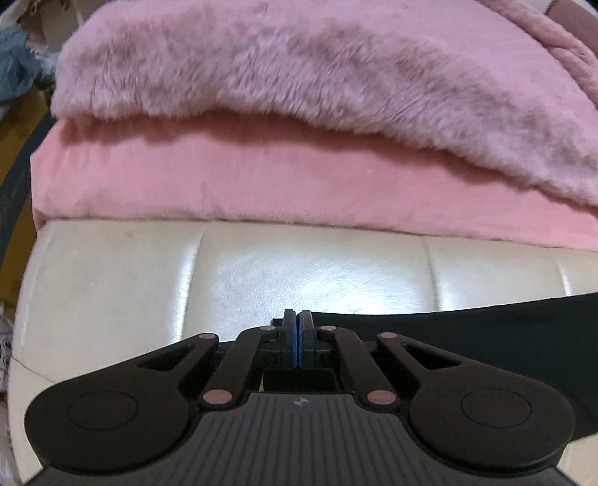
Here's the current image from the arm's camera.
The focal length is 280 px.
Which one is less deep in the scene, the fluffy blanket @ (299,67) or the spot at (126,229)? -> the fluffy blanket @ (299,67)
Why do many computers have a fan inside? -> The fan moves air to keep the parts from overheating.
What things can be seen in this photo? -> There is a gripper, a dark cloth, a shiny cream padded surface and pink bedding.
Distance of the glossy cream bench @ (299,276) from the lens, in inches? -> 7.8 inches
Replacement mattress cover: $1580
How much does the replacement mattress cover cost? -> $1580
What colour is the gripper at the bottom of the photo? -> Mostly black
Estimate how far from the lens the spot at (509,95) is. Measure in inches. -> 6.5 inches
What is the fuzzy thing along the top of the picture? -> It is a fluffy pink blanket.
